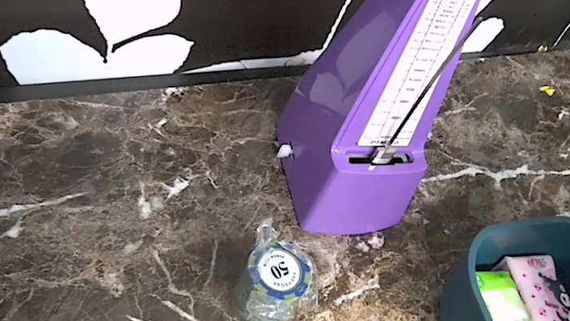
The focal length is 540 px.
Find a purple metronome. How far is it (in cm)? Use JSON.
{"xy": [357, 119], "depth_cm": 36.2}
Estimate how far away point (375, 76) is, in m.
0.340
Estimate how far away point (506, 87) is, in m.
0.630
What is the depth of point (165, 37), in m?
0.438
